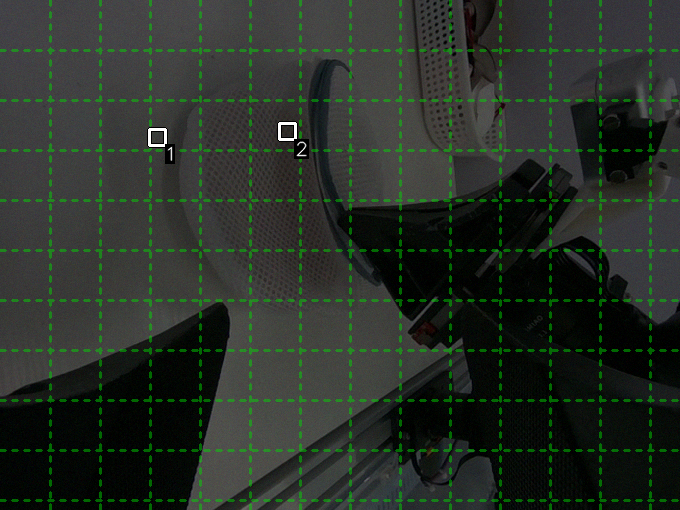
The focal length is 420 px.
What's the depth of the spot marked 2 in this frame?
The camera is 27.3cm from the spot marked 2.

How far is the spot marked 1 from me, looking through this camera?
Approximately 28.5cm.

